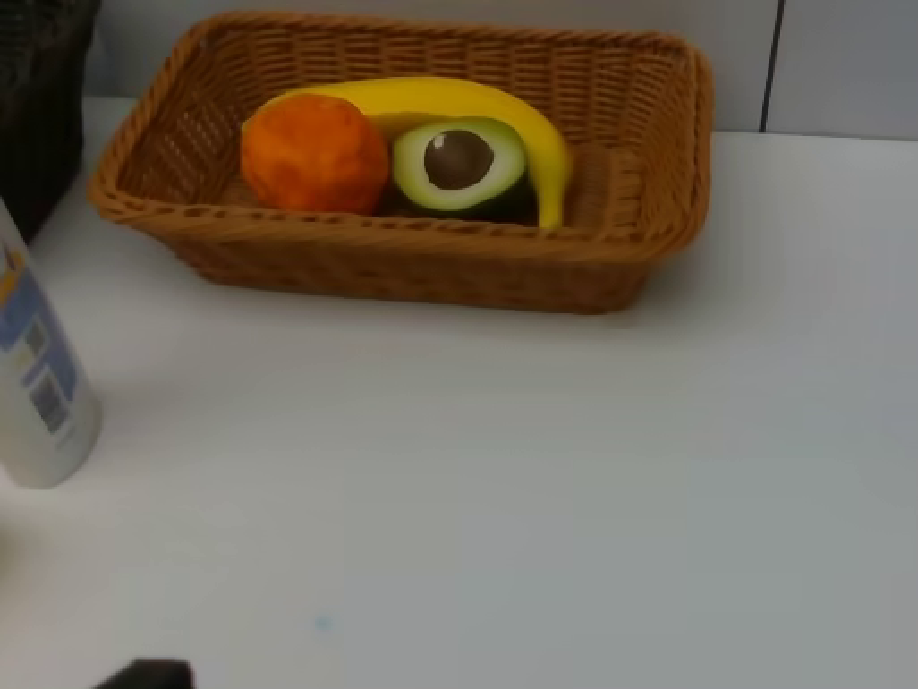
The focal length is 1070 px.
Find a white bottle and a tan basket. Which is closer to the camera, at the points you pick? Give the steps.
White bottle: at (36, 383), depth ≈ 45.2 cm
Tan basket: at (414, 269), depth ≈ 53.1 cm
Depths: 45.2 < 53.1
Closer: white bottle
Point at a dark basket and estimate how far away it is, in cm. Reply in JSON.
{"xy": [36, 108], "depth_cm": 56.1}
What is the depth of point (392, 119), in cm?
60.0
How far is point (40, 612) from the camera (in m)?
0.439
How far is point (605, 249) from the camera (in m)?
0.498
